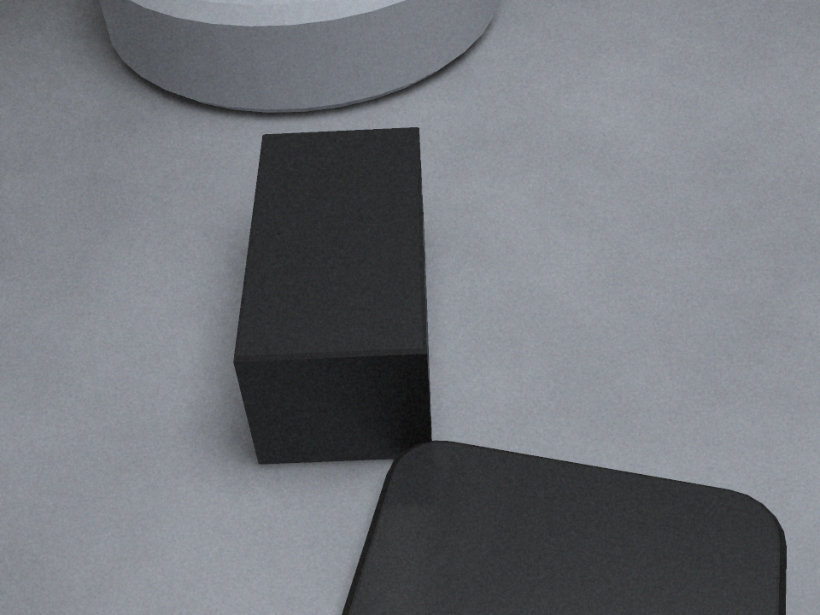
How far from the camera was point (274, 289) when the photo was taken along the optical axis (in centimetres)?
21.7

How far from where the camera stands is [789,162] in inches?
11.42

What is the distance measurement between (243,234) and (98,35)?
113 millimetres

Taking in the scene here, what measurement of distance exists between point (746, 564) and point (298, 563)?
0.084 m

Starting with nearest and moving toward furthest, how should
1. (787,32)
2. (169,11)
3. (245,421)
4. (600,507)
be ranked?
(600,507), (245,421), (169,11), (787,32)

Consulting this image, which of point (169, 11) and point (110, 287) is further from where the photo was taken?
point (169, 11)

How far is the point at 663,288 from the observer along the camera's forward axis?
0.853ft

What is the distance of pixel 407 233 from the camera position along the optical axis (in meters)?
0.227

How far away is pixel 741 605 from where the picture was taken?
193mm

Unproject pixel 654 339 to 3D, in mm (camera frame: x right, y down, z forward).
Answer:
(56, 7, 249)

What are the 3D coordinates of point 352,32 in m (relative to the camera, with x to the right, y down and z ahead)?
(-0.016, -0.075, 0.296)

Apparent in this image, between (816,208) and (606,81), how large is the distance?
75mm

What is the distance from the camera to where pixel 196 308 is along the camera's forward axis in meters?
0.262

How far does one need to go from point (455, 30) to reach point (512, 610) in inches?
7.19

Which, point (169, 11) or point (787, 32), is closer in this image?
point (169, 11)

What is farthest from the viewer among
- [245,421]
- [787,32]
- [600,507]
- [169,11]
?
[787,32]

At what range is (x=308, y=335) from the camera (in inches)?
8.18

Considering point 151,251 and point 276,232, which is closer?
point 276,232

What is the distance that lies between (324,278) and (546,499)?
6.1 centimetres

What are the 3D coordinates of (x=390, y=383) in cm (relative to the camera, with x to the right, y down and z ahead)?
(-0.4, 1.5, 21.0)

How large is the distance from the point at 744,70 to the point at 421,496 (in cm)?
17.9

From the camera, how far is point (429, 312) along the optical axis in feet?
0.847

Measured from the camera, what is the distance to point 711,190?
0.284 m
